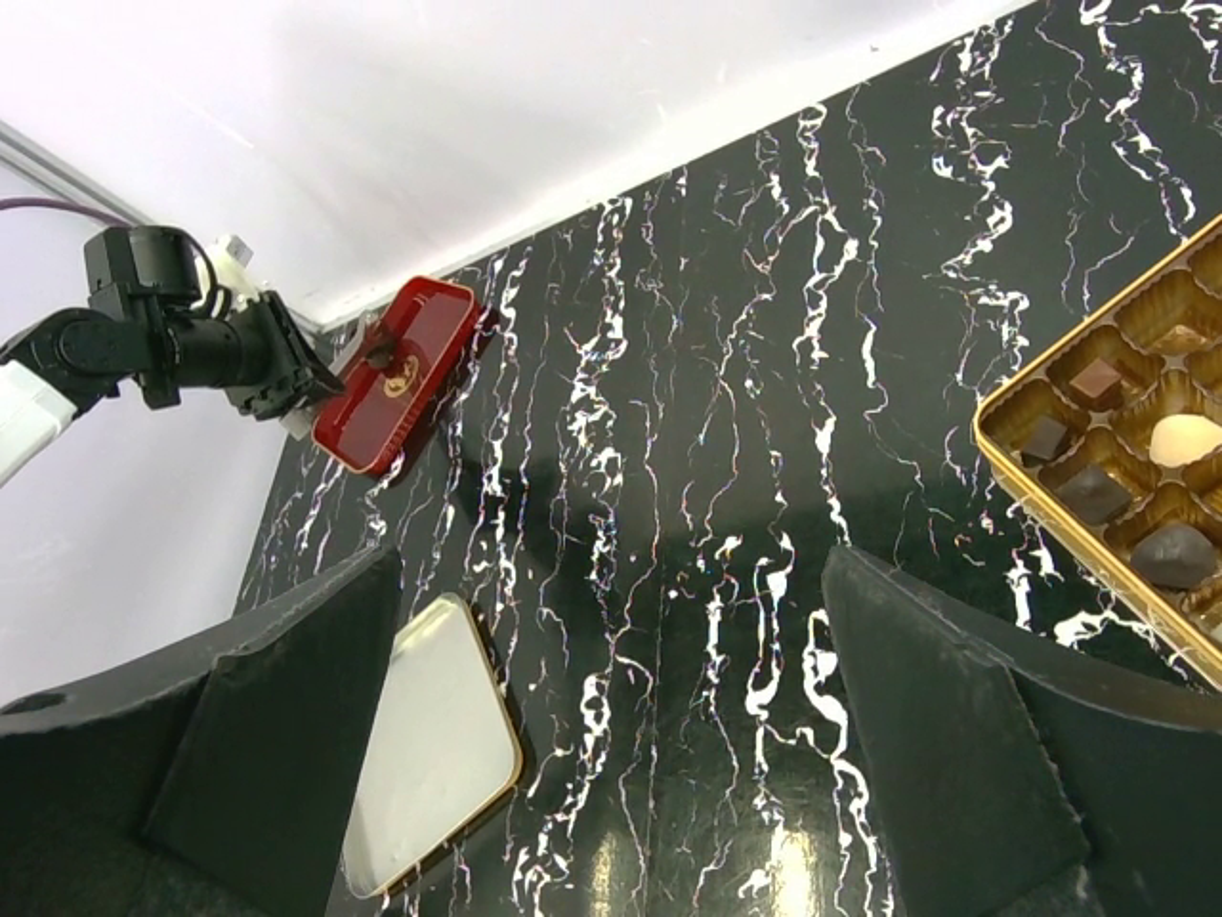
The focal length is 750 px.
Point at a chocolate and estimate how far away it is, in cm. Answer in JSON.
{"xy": [1093, 495], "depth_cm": 38.3}
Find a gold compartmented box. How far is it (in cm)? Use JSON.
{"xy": [1156, 335], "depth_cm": 39.6}
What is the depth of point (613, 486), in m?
0.617
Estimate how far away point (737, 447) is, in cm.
56.2
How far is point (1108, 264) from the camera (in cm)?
46.1
